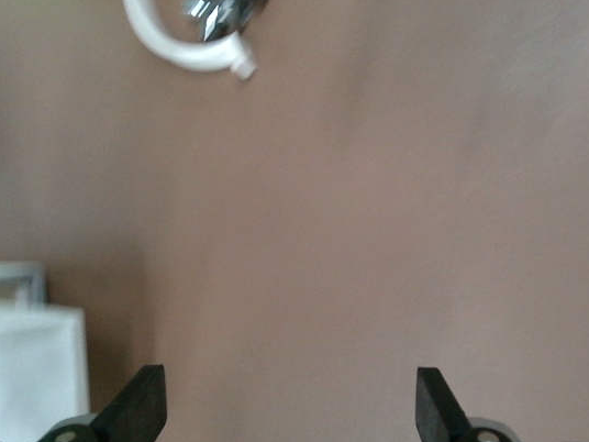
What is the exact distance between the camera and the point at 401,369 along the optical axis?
0.346 metres

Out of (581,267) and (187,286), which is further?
(187,286)

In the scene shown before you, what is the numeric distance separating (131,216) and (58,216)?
10.0 cm

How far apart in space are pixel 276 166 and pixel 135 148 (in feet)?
0.508

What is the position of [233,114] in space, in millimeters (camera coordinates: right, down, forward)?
(-55, -96, 392)

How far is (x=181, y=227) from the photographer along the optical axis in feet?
1.373

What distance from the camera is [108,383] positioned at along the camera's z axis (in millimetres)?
463

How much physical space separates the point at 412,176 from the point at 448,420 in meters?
0.245

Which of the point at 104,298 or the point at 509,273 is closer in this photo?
the point at 509,273

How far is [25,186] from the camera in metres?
0.494

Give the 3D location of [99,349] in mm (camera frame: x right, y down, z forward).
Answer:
(-210, 138, 466)

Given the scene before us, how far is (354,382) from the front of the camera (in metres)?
0.361

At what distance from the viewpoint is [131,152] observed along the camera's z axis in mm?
436

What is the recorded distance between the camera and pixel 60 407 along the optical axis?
382 millimetres

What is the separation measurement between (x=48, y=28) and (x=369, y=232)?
0.406 metres

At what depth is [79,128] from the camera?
46.0 centimetres

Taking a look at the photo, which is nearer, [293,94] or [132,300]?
[293,94]

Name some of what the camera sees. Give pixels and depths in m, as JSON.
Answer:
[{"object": "white curved strip", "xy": [173, 51], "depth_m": 0.387}]
